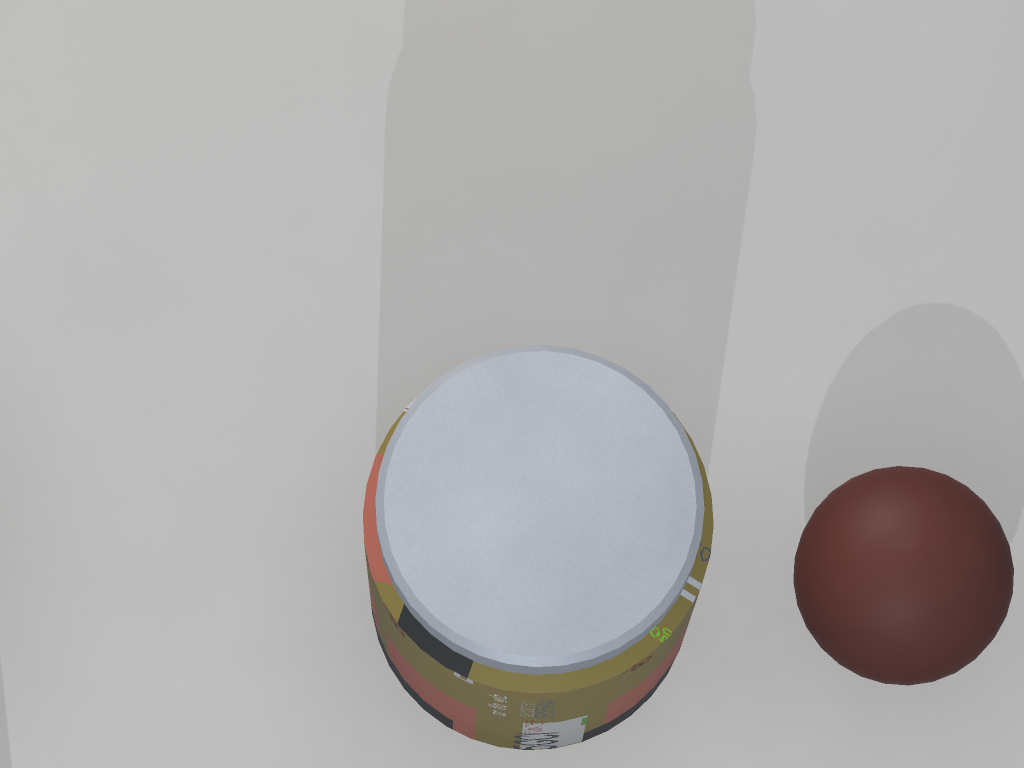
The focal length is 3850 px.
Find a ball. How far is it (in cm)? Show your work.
Position in the image: (903, 575)
Opposite edges: (826, 498), (980, 652)
Span in pixels = √((980 - 826)² + (652 - 498)²) = 218 px
Real span ≈ 5.6 cm
Distance = focal length · real span / span in pixels = 3850 · 5.6 / 218 = 98.9 cm
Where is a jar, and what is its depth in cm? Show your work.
Position in the image: (535, 545)
Opposite edges: (365, 497), (697, 595)
Span in pixels = √((697 - 365)² + (595 - 497)²) = 346 px
Real span ≈ 8.3 cm
Distance = focal length · real span / span in pixels = 3850 · 8.3 / 346 = 92.4 cm
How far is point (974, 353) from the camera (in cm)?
104.0
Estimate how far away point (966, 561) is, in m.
0.97
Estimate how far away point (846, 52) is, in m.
1.06
